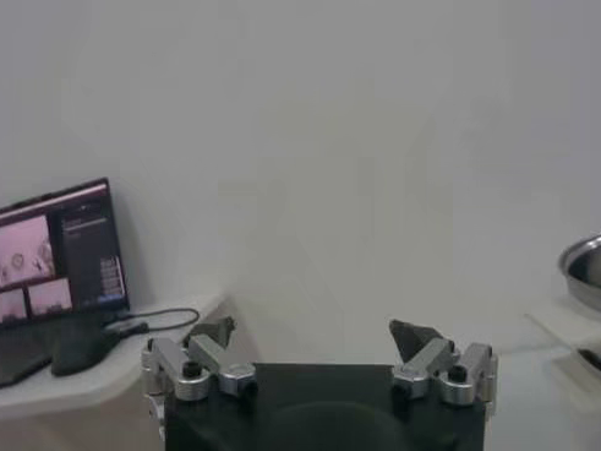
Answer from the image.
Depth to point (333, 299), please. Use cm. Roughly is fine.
I'd estimate 73 centimeters.
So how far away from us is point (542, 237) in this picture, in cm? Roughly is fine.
The camera is 66 centimeters from point (542, 237).
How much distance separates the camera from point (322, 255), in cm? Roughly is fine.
73 centimeters, roughly.
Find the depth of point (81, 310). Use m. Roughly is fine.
It's roughly 0.78 meters from the lens.
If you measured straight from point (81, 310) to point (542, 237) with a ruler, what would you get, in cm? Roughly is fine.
roughly 85 centimeters
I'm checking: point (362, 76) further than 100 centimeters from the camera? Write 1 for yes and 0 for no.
0
